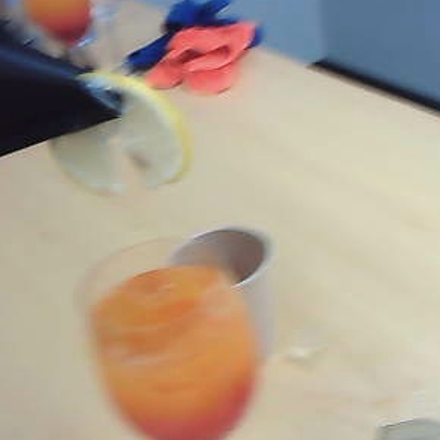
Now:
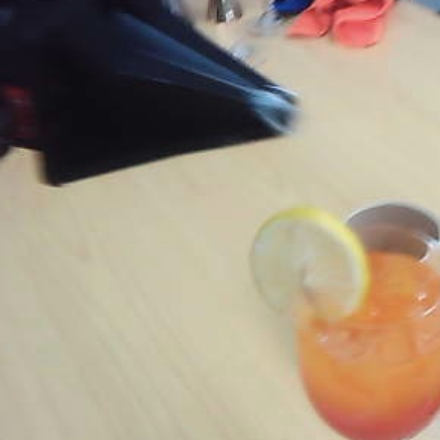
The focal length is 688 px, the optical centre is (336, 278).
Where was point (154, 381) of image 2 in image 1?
[2, 431]
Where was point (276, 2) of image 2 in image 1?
[129, 57]
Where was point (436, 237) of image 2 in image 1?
[270, 254]
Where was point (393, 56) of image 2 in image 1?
[247, 99]
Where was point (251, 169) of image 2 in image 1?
[106, 214]
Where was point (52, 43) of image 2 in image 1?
moved
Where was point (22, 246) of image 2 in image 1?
out of view
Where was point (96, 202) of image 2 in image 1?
out of view
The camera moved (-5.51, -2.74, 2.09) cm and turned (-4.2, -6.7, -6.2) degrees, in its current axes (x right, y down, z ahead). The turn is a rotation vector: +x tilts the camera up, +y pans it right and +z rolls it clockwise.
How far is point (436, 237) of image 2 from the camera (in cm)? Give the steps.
Same point in image 1: (270, 254)
Lens distortion: small
With the camera's turn undone = (270, 254) rotated by (4.2, 6.7, 6.2) degrees = (356, 201)
Shift in x = 356 - 436 = -80 px
Pixels from centre = 356 - 336 = 20 px
Depth = (focal length · move right - pixels from centre · move ahead) / shift = (688 · (-5.51) - 20 · 2.09) / (-80) = (-3790.88 - 41.8) / (-80) = -3832.68 / (-80) = 47.9 cm
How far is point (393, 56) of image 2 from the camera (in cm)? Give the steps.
Same point in image 1: (247, 99)
Lens distortion: small
With the camera's turn undone = (247, 99) rotated by (4.2, 6.7, 6.2) degrees = (350, 41)
Shift in x = 350 - 393 = -43 px
Pixels from centre = 350 - 336 = 14 px
Depth = (focal length · move right - pixels from centre · move ahead) / shift = (688 · (-5.51) - 14 · 2.09) / (-43) = (-3790.88 - 29.26) / (-43) = -3820.14 / (-43) = 88.8 cm
